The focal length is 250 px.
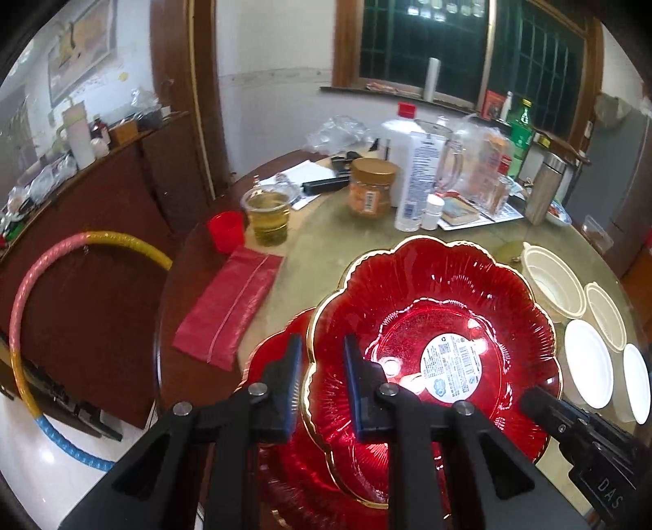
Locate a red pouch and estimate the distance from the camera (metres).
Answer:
(228, 306), 0.283 metres

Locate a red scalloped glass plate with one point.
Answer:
(431, 326)

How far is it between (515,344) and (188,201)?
1435mm

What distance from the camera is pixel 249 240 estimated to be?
15.30 inches

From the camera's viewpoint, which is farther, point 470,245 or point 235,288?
point 235,288

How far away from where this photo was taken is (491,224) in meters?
0.427

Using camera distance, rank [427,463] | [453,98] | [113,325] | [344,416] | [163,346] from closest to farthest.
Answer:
[427,463], [344,416], [163,346], [113,325], [453,98]

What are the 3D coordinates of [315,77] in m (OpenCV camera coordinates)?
(-0.049, -1.194, 1.162)

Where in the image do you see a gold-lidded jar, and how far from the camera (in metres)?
(372,186), 0.346 metres

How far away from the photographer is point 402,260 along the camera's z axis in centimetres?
15.2

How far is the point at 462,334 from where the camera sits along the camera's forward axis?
0.468 ft

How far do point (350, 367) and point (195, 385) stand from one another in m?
0.218

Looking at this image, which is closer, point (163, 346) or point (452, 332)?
point (452, 332)

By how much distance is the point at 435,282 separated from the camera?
0.157 metres

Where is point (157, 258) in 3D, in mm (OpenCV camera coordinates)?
(-634, -68, 805)

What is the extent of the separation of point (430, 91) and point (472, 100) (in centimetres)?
35.1

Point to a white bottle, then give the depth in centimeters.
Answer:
(415,171), 30.6 centimeters

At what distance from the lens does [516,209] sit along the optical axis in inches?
19.10

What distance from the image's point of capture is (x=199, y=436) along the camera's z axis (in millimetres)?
61

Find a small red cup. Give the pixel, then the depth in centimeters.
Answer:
(226, 237), 35.0 centimeters

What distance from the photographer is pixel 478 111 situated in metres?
1.117

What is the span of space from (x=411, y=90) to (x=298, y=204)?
55.04 inches
